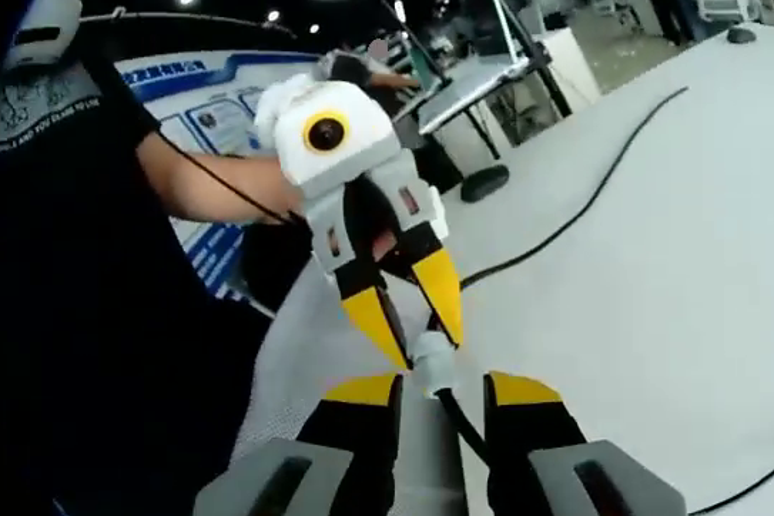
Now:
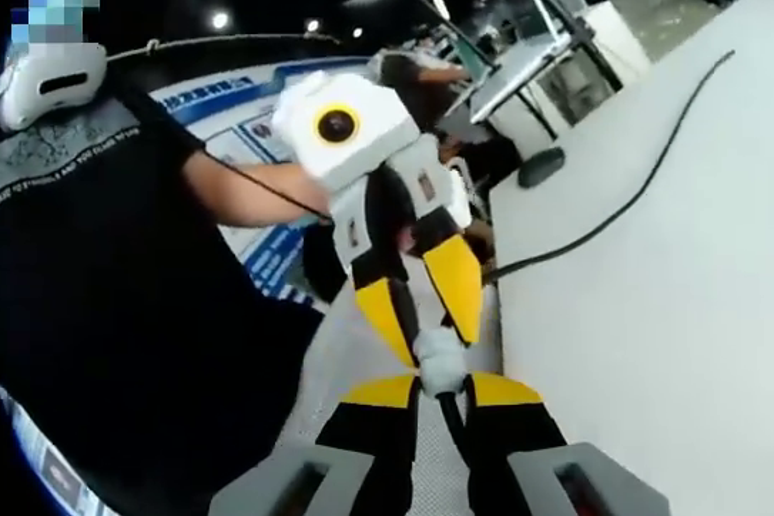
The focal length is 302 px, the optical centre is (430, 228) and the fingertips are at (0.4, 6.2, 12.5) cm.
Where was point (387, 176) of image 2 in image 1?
[365, 187]
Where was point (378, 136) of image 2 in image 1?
[363, 147]
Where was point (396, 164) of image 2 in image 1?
[376, 176]
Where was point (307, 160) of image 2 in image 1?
[290, 164]
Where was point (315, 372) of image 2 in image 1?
[268, 374]
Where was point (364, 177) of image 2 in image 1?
[342, 186]
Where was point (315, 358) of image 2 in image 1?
[268, 360]
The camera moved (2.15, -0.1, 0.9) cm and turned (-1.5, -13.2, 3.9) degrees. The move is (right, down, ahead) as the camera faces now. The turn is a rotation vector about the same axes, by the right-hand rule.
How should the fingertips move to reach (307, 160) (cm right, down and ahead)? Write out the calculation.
Same point in image 1: (290, 164)
Lens distortion: too large to triangulate
Depth by eye ≈ 16.3 cm
Right of the camera ≈ -7.2 cm
Down from the camera ≈ -4.0 cm
From the fingertips = (right, down, depth) − fingertips = (-7.2, -4.0, 16.3) − (0.4, 6.2, 12.5) = (-7.6, -10.2, 3.8) cm
Would closing now pinch that exact spot? no
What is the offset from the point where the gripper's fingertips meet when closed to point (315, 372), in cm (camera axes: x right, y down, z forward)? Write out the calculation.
Same point in image 1: (268, 374)
Lens distortion: too large to triangulate
Depth by eye ≈ 25.3 cm
Right of the camera ≈ -11.1 cm
Down from the camera ≈ 13.9 cm
From the fingertips = (right, down, depth) − fingertips = (-11.1, 13.9, 25.3) − (0.4, 6.2, 12.5) = (-11.5, 7.7, 12.8) cm
Would closing now pinch that exact spot? no
